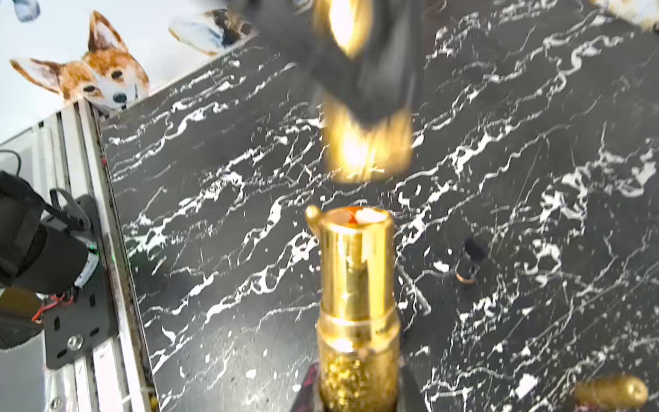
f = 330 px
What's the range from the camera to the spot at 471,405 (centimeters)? 26.4 centimeters
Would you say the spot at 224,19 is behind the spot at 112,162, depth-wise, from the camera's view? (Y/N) Y
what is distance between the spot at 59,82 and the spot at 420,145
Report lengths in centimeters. 58.3 centimeters
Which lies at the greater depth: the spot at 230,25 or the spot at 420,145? the spot at 230,25
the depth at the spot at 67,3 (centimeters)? 50.1 centimeters
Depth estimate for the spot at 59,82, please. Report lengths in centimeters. 56.8 centimeters
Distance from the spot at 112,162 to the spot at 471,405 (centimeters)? 53.6 centimeters
